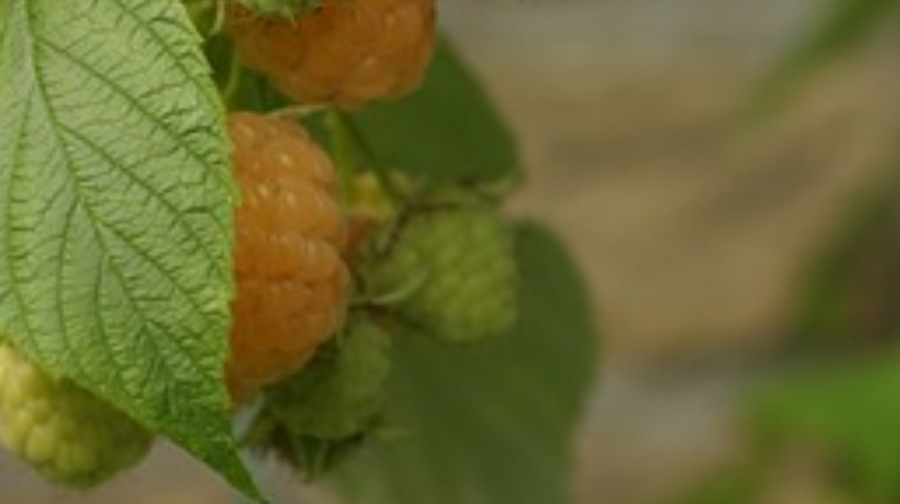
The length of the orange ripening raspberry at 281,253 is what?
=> Roughly 21 mm
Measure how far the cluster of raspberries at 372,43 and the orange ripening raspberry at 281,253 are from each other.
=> Roughly 19 mm
